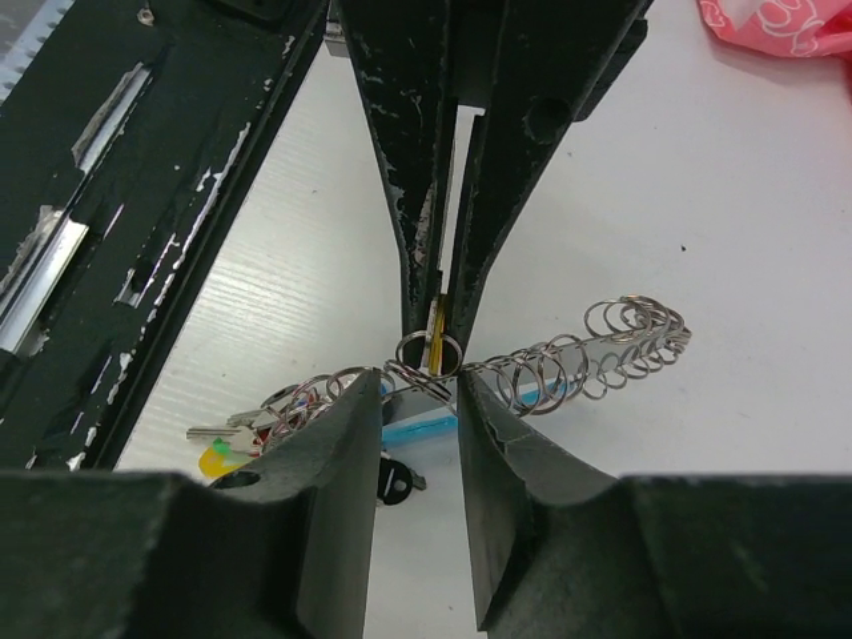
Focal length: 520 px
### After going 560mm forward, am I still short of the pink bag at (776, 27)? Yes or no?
No

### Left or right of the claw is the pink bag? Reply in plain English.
Right.

